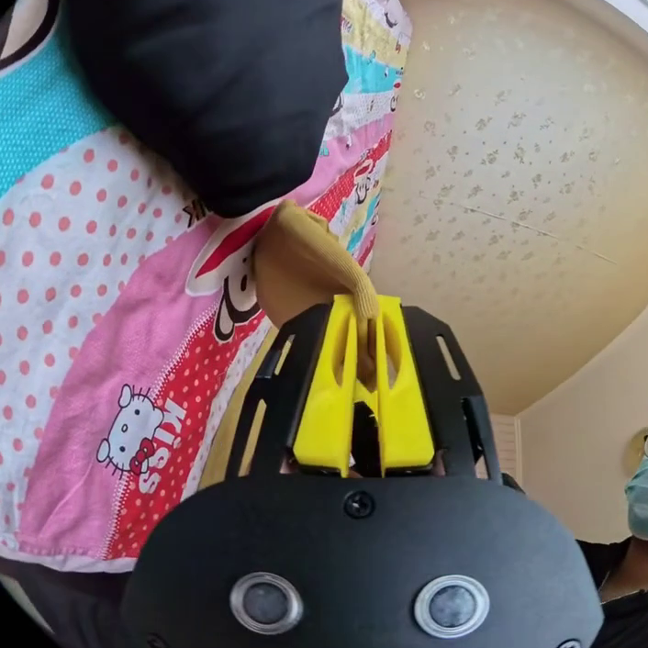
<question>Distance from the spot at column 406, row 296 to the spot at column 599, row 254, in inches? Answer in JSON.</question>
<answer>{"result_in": 70.3}</answer>
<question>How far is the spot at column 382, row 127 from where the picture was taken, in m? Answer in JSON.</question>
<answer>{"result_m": 1.062}</answer>
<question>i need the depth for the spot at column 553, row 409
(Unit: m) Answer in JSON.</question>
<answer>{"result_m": 2.668}</answer>
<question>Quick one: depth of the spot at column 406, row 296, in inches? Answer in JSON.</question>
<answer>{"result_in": 88.9}</answer>
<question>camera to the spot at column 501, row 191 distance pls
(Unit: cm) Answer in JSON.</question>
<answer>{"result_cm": 130.5}</answer>
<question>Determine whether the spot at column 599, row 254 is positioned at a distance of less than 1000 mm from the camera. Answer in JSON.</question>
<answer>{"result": false}</answer>
